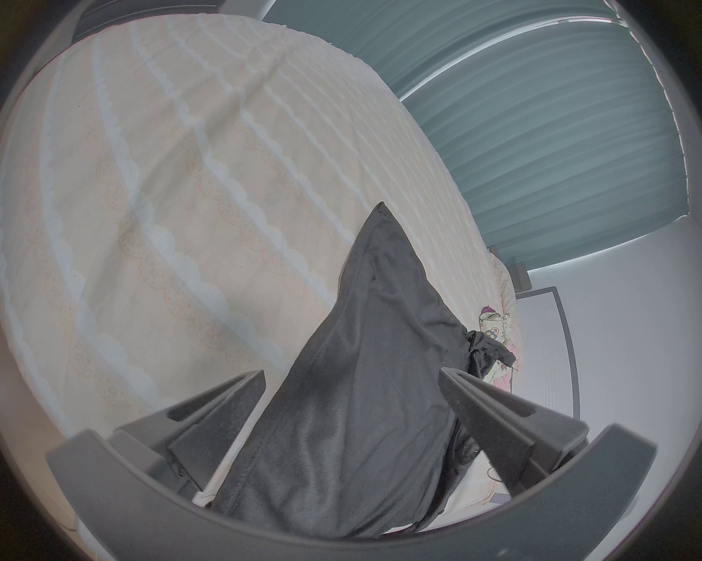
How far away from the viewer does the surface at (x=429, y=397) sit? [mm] 261
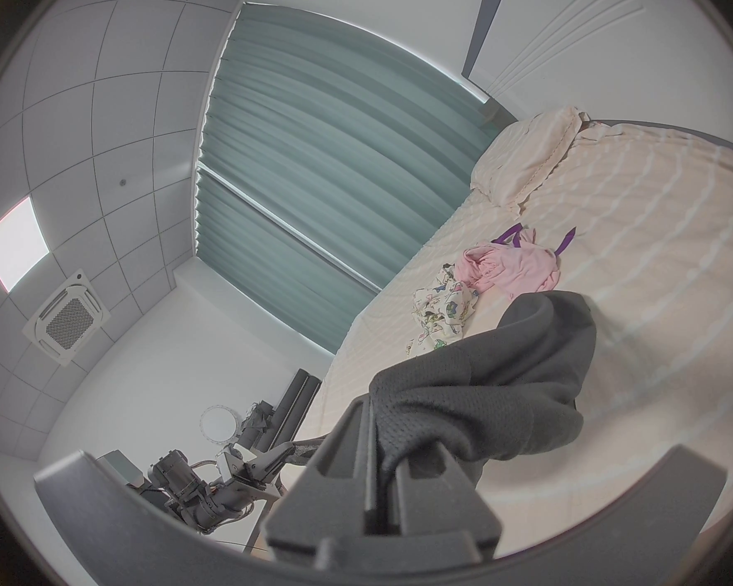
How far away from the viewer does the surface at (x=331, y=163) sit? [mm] 1564
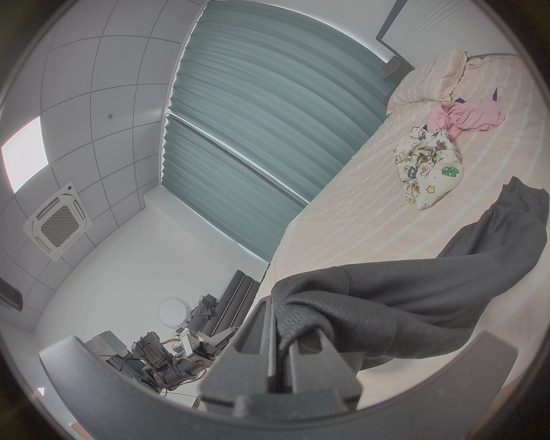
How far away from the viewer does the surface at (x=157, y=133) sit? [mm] 1824
